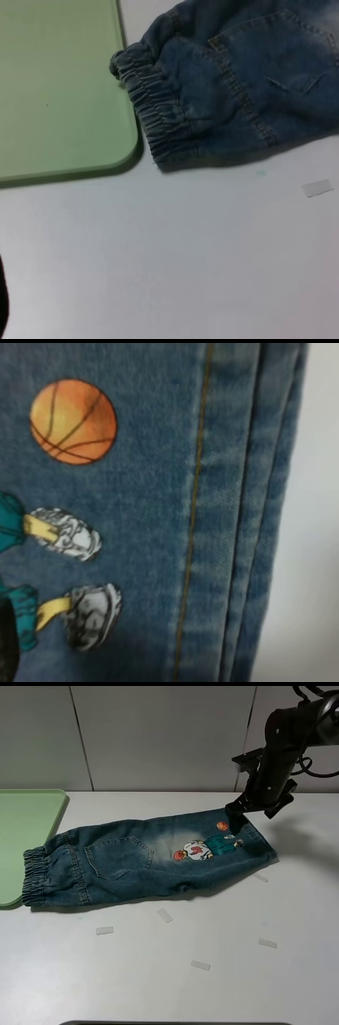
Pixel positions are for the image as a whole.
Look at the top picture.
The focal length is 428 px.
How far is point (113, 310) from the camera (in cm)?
34.0
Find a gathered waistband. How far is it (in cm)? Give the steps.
Location: (162, 120)
Endpoints: (126, 49), (181, 159)
Apparent span = √((181 − 126)² + (159 − 49)²) = 123 px
True span ≈ 12.4 cm
Depth = focal length × true span ÷ apparent span = 428 × 12.4 ÷ 123 = 43.1 cm
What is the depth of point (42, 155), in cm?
40.2
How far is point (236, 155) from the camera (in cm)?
41.5
